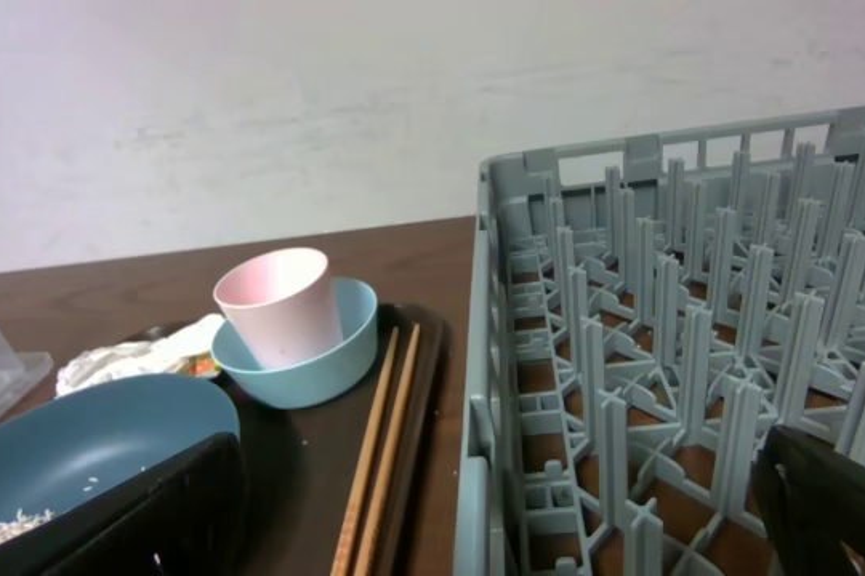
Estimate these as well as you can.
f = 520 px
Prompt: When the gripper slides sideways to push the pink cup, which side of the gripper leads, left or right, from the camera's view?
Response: left

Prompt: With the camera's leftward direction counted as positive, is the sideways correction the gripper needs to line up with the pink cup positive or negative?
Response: positive

